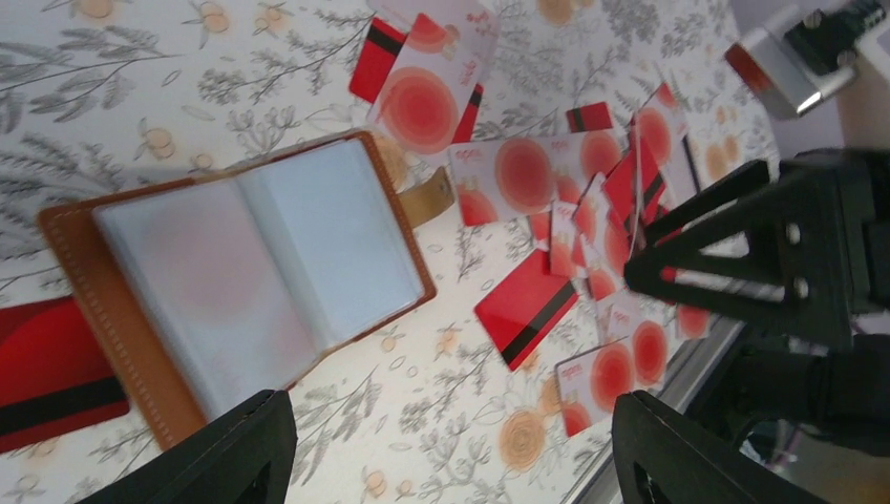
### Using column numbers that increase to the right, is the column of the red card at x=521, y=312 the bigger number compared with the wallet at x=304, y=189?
yes

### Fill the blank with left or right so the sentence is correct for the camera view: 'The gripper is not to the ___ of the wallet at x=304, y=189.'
left

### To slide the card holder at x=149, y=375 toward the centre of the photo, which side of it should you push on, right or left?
left

